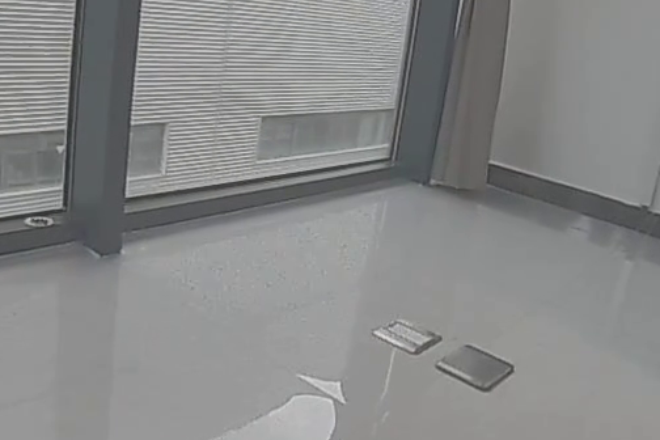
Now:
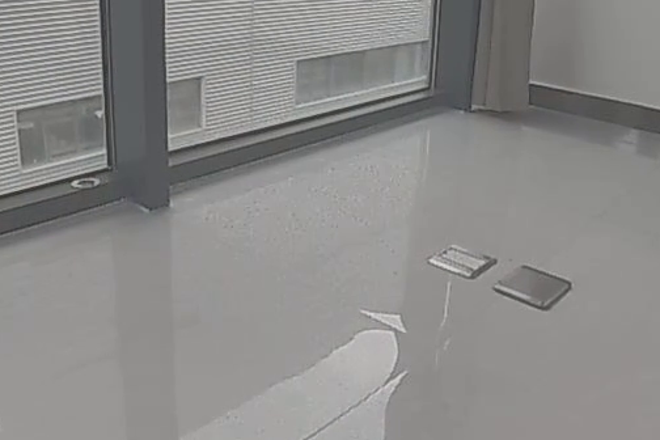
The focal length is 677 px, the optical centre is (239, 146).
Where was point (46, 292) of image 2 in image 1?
out of view
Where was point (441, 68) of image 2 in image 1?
[404, 140]
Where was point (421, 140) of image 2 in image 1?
[377, 210]
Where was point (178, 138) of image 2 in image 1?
[137, 183]
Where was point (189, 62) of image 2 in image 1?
[155, 107]
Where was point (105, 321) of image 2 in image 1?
[44, 362]
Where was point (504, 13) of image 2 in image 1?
[471, 90]
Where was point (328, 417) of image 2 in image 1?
out of view
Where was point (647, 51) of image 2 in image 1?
[607, 140]
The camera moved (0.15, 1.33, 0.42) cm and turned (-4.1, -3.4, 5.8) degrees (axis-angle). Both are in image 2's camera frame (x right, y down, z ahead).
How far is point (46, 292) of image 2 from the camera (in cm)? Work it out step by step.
Match in image 1: out of view, so can't triangulate
Depth by eye ≈ 125.9 cm
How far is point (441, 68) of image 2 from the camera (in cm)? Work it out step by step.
Match in image 1: (404, 140)
Lens distortion: small
With the camera's turn undone = (404, 140) rotated by (4.1, 3.4, -5.8) degrees = (444, 72)
Disparity in y = 72 - 68 = 4 px, too small to triangulate
Depth by eye ≈ 261.2 cm
